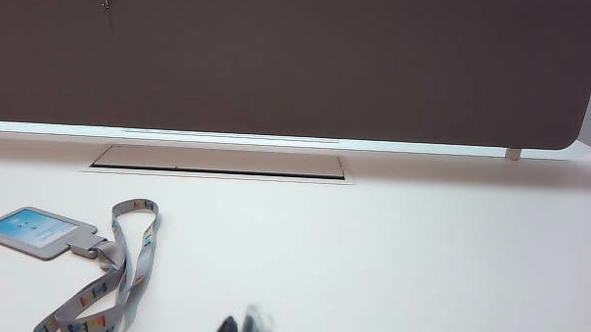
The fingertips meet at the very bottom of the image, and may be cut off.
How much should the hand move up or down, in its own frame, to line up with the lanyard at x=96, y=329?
The gripper should go 20.3 cm down.
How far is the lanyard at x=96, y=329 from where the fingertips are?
I estimate 28.4 cm.
